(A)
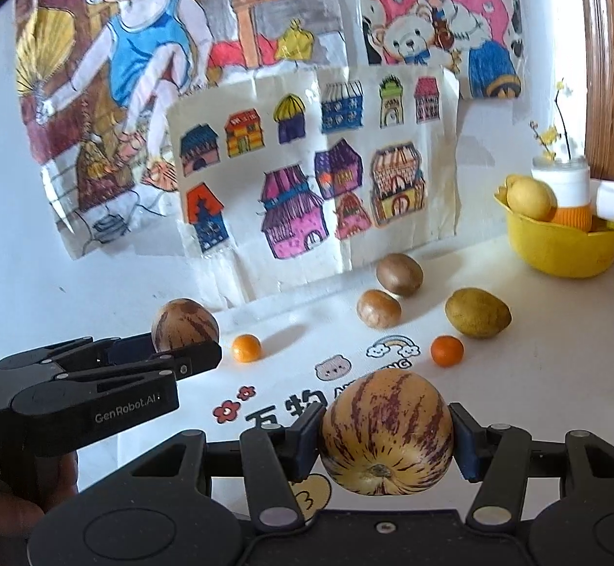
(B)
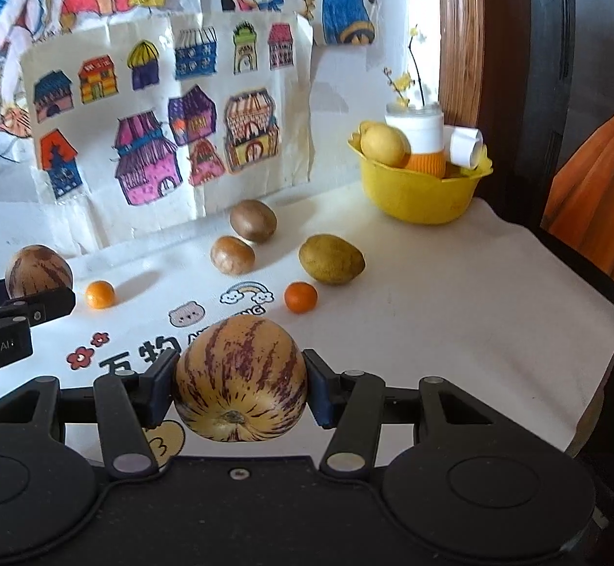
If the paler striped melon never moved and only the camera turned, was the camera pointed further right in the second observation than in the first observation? Yes
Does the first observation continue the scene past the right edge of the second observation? No
